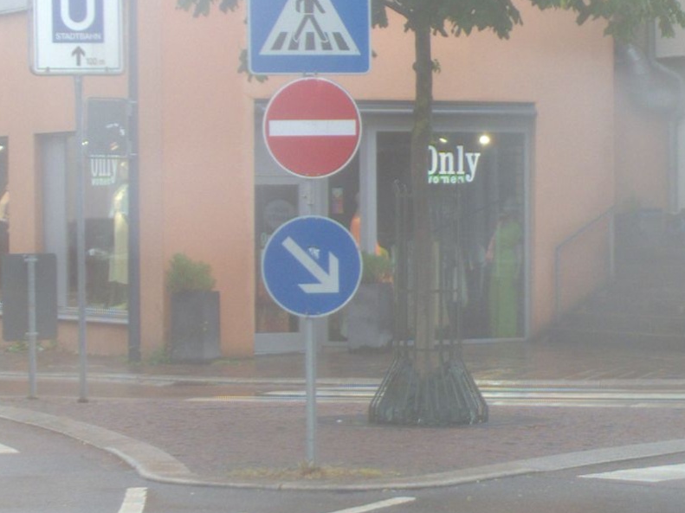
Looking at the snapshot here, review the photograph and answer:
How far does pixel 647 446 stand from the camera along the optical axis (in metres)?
19.9

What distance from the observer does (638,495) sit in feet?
56.4

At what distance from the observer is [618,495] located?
1719 centimetres

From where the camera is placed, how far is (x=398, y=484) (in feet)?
56.0

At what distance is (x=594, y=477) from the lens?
59.4ft

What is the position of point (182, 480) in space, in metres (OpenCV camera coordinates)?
(-0.94, 1.30, 17.37)

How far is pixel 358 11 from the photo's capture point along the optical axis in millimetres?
17391

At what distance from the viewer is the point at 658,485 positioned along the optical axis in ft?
56.9

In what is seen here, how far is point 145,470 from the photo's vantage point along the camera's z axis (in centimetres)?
1810

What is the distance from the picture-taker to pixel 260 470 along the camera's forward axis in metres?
17.3
